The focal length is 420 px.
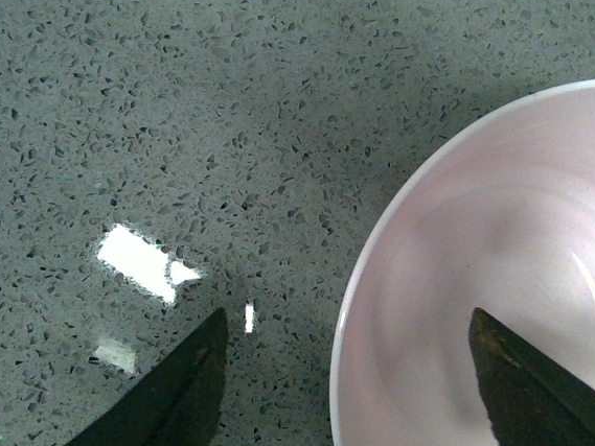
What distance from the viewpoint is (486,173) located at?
11.7cm

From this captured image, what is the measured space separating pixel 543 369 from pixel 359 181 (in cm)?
6.7

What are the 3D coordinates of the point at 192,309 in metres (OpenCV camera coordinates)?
(-0.030, 0.025, 0.120)

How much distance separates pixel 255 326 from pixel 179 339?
2.2cm

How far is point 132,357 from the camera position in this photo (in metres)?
0.118

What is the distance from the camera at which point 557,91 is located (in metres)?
0.078

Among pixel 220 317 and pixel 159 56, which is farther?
pixel 159 56

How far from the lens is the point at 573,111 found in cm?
8.6

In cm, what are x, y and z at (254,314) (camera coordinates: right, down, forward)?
(-1.2, 2.7, 12.0)

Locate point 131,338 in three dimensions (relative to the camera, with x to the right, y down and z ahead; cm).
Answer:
(-4.7, 3.3, 11.8)

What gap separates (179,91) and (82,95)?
1.07 inches

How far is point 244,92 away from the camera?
12.1 centimetres

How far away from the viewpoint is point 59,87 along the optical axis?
11.8 cm

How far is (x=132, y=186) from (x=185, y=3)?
0.180 feet

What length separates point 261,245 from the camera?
121mm

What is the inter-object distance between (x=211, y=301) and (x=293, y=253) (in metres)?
0.027

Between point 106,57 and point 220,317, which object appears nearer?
point 220,317

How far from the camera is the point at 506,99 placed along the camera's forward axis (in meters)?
0.124

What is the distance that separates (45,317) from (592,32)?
18.3cm

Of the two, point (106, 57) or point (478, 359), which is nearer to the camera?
point (478, 359)

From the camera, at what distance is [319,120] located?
122mm
